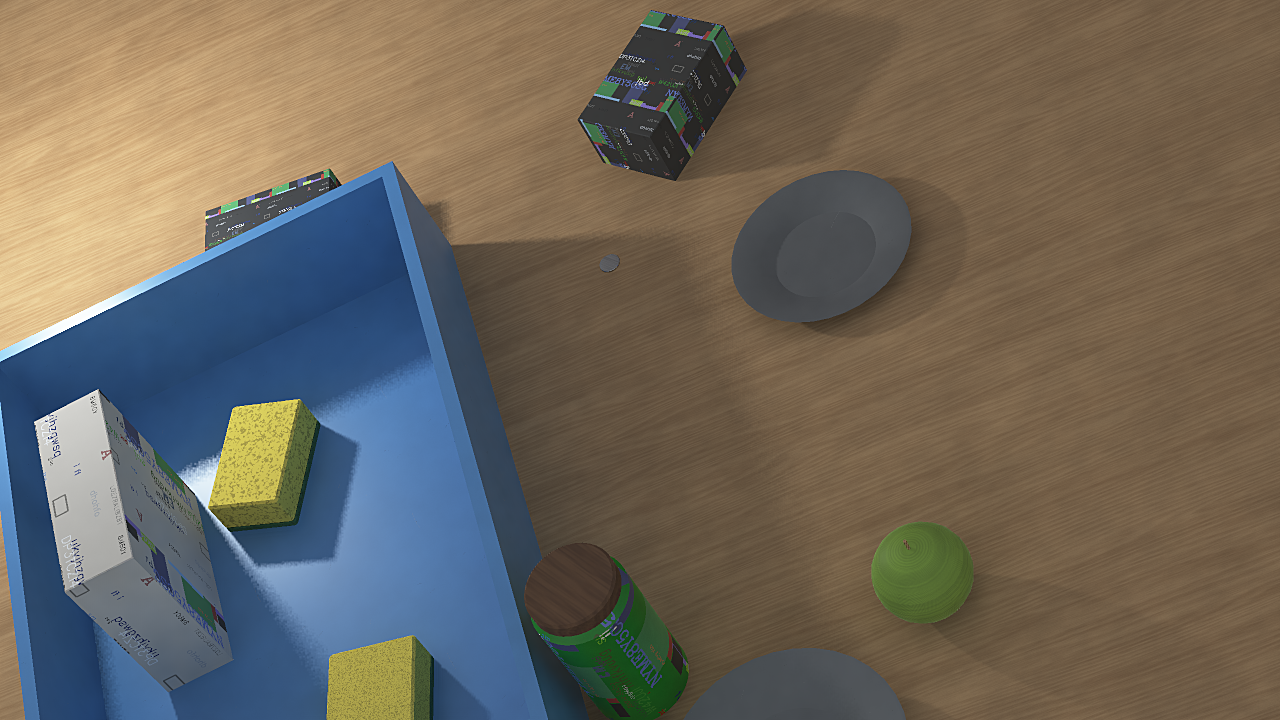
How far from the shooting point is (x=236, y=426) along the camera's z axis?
7.601 feet

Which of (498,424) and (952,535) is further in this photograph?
(498,424)

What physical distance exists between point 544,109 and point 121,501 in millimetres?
566

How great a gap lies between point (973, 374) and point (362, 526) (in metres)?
0.521

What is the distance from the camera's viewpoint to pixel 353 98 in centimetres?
256.8

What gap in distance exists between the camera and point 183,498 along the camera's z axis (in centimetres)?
230.4

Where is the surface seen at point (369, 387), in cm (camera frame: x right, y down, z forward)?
(-23.2, 2.4, 234.0)

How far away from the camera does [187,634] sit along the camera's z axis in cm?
218.1

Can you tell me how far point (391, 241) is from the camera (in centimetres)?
236.9

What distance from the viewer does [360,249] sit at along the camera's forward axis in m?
2.367

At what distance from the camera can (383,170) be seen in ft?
7.598

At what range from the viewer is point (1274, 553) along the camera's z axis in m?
1.925

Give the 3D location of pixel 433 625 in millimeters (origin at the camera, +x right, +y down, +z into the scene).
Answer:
(-163, 210, 2164)

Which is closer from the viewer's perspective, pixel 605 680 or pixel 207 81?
pixel 605 680

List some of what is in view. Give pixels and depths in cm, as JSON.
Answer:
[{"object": "jar", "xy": [606, 633], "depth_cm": 194.3}, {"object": "sponge", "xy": [264, 466], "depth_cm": 227.8}]

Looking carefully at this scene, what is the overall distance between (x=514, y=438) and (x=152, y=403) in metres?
0.376

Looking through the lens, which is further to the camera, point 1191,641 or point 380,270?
point 380,270

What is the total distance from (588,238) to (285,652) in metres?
0.442
